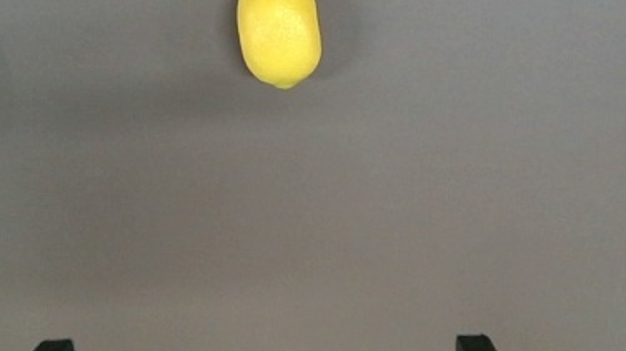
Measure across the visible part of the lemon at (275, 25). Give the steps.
Actual size ≈ 5.8 cm
Opposite edges: (238, 30), (317, 20)
Apparent size = √((317 - 238)² + (30 - 20)²) = 80 px
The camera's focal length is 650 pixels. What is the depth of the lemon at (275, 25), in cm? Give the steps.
Distance = focal length × actual size / apparent size = 650 × 5.8 / 80 = 47.1 cm
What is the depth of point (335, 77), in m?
0.523
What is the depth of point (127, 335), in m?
0.614
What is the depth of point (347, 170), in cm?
55.2
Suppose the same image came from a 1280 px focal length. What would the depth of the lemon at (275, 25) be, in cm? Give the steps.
Distance = focal length × actual size / apparent size = 1280 × 5.8 / 80 = 92.8 cm
